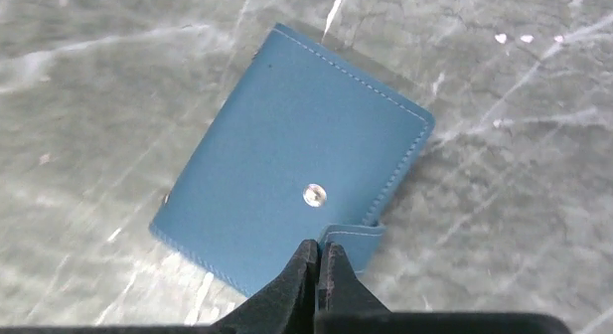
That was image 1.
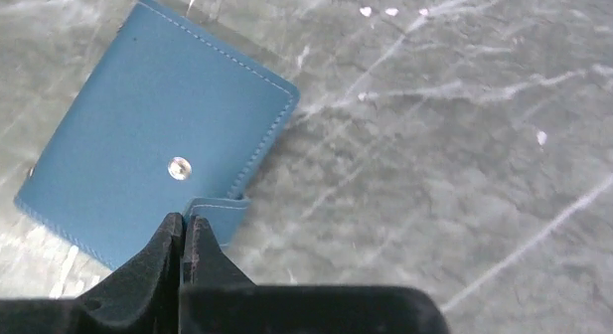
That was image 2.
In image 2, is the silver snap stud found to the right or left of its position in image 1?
left
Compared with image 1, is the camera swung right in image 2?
yes
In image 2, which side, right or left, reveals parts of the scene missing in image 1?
right
